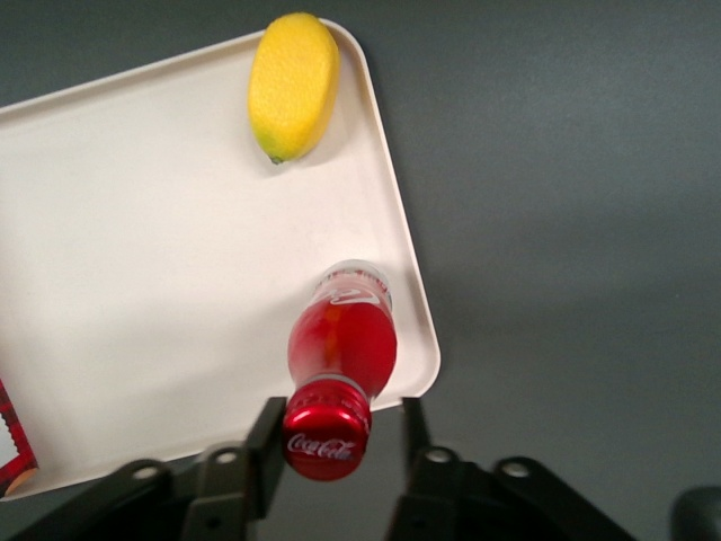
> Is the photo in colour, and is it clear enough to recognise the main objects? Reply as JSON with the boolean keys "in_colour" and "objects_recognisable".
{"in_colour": true, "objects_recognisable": true}
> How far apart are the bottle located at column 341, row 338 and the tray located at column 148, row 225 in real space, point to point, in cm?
18.7 centimetres
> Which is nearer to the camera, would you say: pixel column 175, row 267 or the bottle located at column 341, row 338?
the bottle located at column 341, row 338
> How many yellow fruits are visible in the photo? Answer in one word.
One
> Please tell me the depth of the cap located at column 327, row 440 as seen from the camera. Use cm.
13.2 centimetres
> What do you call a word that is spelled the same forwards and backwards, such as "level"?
A palindrome
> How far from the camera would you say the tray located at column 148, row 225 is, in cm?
29.2 centimetres
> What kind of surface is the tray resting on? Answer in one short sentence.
The tray is resting on a plain dark grey surface.
